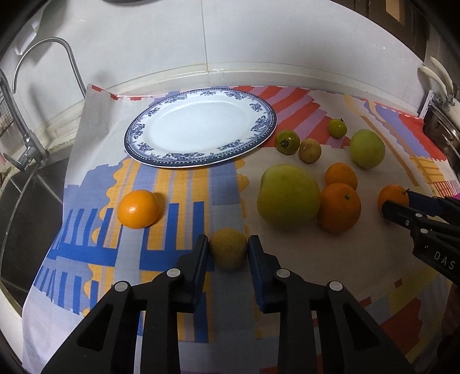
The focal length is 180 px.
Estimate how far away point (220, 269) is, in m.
0.122
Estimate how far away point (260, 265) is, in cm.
8.5
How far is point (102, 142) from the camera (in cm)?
25.1
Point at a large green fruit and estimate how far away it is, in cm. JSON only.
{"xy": [287, 198], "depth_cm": 10.9}
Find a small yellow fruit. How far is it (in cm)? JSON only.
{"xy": [228, 251], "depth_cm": 10.9}
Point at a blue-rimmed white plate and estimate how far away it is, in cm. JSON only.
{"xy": [201, 127], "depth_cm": 22.8}
